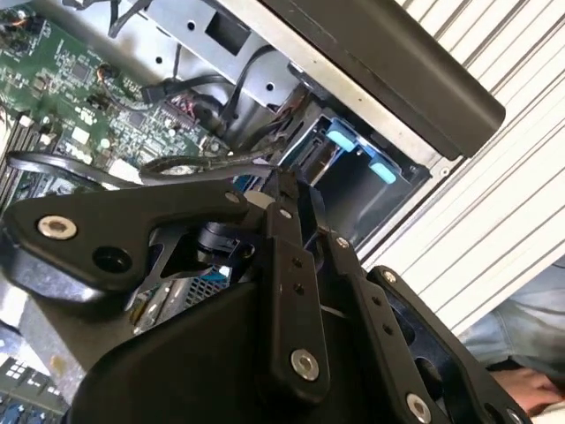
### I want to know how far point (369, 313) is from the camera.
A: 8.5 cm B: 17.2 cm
A

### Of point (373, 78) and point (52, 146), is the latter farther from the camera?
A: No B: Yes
B

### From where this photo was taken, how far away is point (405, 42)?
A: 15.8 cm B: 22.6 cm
A

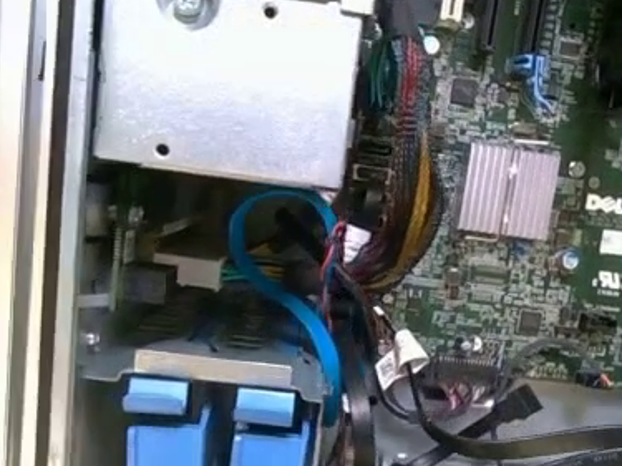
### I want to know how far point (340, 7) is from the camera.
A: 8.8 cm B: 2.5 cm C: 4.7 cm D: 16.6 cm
D

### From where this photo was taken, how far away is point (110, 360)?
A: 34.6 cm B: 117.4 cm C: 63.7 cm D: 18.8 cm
D

